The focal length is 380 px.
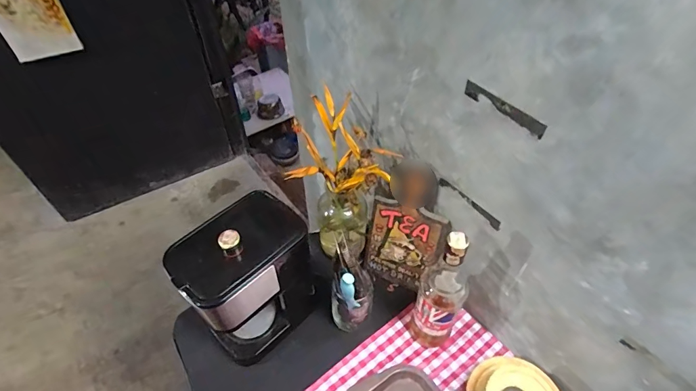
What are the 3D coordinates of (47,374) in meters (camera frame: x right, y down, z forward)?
(-1.087, 0.648, 1.385)

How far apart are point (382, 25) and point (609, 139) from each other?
14.53 inches

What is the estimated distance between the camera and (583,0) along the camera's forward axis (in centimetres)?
35.8

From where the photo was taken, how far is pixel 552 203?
1.612 ft

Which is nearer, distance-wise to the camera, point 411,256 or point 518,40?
point 518,40

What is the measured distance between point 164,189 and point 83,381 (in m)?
0.950

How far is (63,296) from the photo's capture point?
5.164 feet

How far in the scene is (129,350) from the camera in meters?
1.426

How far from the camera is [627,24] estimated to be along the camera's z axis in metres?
0.336

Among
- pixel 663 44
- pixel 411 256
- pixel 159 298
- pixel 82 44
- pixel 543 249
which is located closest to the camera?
pixel 663 44

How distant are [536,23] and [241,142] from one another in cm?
202.4

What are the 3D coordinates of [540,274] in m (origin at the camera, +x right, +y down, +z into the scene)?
(0.285, 0.117, 0.565)

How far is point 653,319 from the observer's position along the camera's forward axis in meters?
0.447

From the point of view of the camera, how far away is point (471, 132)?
54.8cm

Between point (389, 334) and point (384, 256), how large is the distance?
0.499ft

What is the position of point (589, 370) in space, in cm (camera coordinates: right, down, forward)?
(36.7, 26.6, 58.1)

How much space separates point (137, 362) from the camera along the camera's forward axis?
4.550 ft

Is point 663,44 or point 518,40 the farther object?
point 518,40

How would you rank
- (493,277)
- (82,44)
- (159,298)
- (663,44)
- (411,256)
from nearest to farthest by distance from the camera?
(663,44) < (493,277) < (411,256) < (82,44) < (159,298)

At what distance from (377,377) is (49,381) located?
1362 mm

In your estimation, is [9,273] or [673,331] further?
[9,273]

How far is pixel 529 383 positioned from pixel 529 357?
0.111 meters

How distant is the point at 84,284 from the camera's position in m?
1.610
